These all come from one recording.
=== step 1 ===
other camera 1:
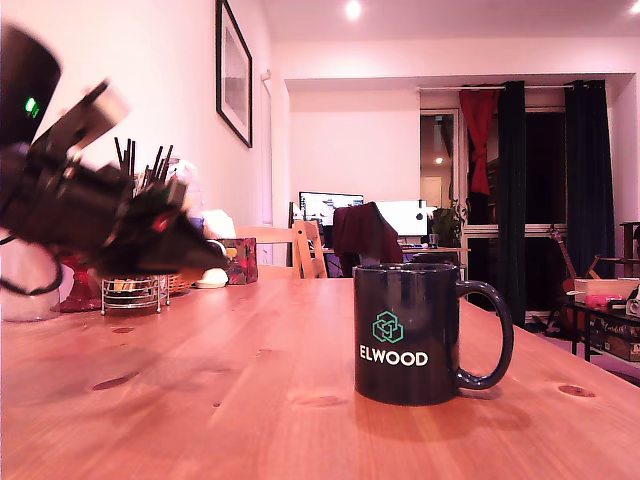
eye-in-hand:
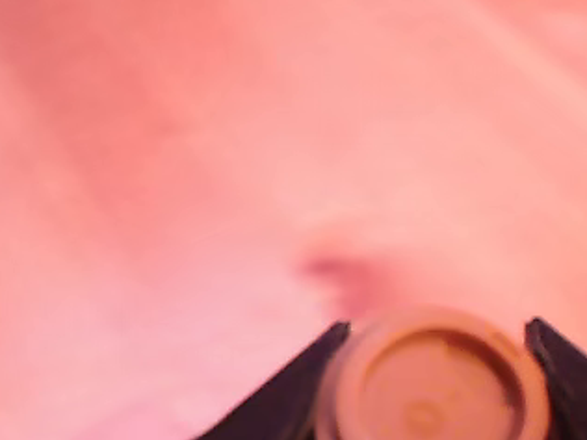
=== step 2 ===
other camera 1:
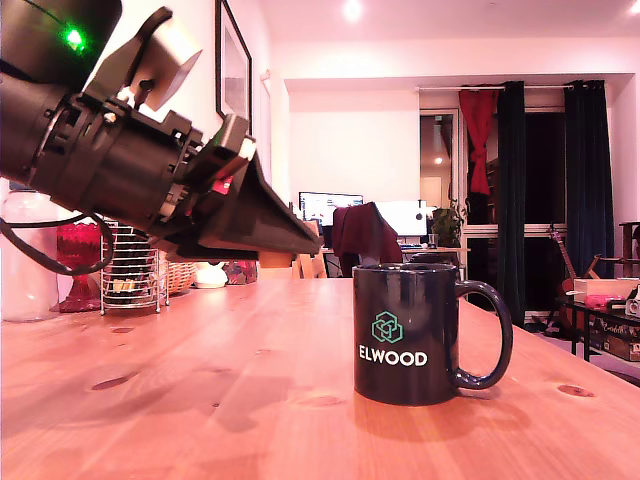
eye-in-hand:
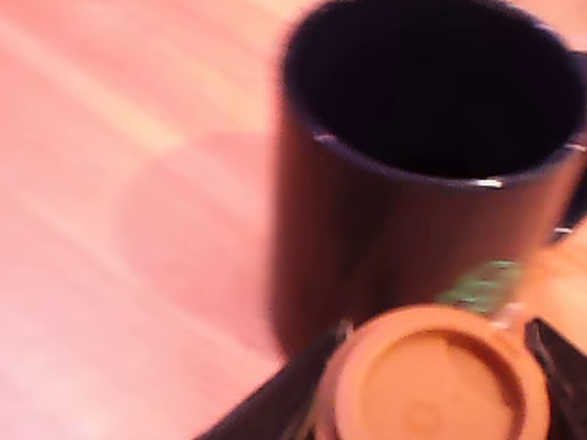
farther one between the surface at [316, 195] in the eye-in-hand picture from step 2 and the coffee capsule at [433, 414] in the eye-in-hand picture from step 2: surface at [316, 195] in the eye-in-hand picture from step 2
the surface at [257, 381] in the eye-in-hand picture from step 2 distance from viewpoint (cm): 25.4
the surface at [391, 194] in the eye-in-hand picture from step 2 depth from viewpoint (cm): 18.1
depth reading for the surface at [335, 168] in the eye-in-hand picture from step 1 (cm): 29.8
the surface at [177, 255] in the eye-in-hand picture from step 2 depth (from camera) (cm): 28.4
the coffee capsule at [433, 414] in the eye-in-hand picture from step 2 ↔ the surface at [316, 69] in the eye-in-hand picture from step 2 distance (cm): 14.5
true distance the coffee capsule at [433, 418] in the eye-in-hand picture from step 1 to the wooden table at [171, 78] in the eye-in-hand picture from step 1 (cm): 25.0
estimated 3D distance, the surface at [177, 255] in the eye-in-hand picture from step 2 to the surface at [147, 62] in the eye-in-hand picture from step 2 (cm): 10.3
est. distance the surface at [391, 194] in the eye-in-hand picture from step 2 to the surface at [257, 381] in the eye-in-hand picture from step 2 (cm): 9.5
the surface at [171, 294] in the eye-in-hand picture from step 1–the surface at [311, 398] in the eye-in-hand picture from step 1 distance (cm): 15.8
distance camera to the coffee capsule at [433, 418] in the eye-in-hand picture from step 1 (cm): 9.9
